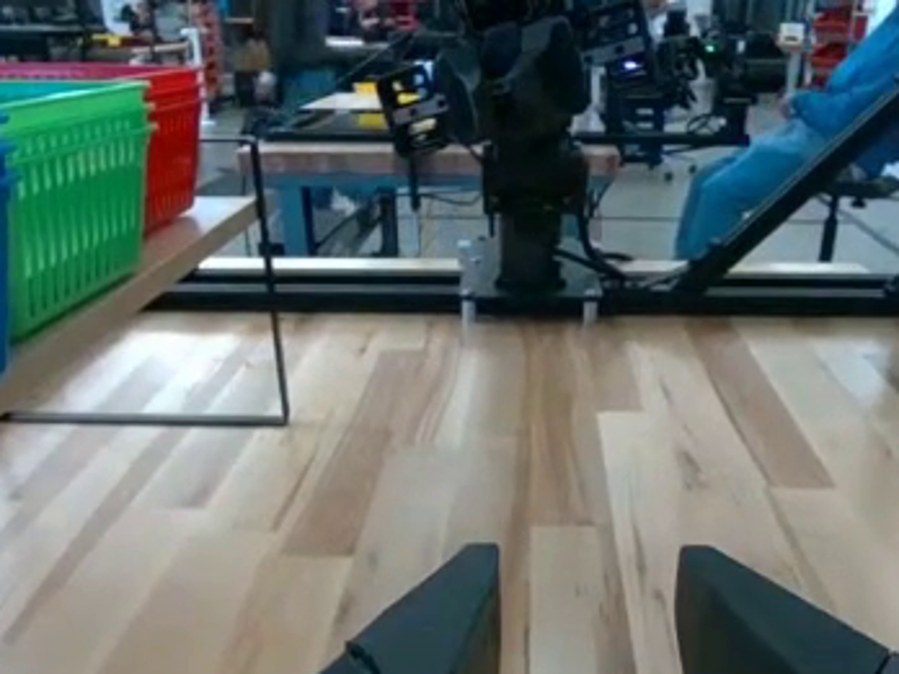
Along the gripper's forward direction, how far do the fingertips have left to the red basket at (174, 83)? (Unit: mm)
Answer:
339 millimetres
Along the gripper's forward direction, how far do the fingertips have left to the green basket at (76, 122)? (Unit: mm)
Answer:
202 millimetres
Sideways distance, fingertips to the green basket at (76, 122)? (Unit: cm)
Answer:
16.3 centimetres to the left
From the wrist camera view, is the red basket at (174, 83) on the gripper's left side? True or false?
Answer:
True
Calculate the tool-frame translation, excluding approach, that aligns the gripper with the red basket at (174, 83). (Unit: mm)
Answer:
182 millimetres to the left, 80 millimetres up
